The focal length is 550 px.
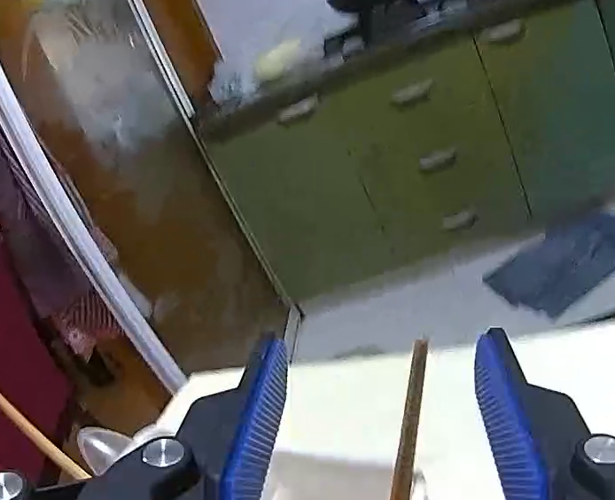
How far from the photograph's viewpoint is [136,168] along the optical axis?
1319 mm

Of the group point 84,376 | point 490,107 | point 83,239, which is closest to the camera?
point 83,239

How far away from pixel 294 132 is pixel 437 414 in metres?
1.314

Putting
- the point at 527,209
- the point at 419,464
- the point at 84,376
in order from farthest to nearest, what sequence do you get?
the point at 84,376
the point at 527,209
the point at 419,464

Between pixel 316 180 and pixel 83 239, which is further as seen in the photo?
pixel 316 180

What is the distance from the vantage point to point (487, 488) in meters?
0.301

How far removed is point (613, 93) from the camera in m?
1.421

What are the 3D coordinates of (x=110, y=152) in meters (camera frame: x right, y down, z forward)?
(-0.471, -0.222, 1.223)

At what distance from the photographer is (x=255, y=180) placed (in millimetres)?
1692

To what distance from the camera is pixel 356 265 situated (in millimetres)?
1825

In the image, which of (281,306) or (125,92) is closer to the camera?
(125,92)

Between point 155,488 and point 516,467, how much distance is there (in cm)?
5.7

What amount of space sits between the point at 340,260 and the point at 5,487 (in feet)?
5.750

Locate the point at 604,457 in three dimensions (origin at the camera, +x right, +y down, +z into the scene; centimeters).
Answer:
(4.3, 3.2, 6.9)

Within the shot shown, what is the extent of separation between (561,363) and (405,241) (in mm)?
1408

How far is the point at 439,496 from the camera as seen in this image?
1.030 ft

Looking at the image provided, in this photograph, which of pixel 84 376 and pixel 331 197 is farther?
pixel 84 376

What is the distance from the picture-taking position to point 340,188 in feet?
5.493

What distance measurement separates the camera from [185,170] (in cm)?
156.1

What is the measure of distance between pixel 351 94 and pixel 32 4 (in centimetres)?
90.9

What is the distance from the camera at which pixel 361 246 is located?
1.784 metres

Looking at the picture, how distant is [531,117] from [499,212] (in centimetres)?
33.0

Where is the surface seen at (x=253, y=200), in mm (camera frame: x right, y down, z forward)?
(-171, -155, 1732)
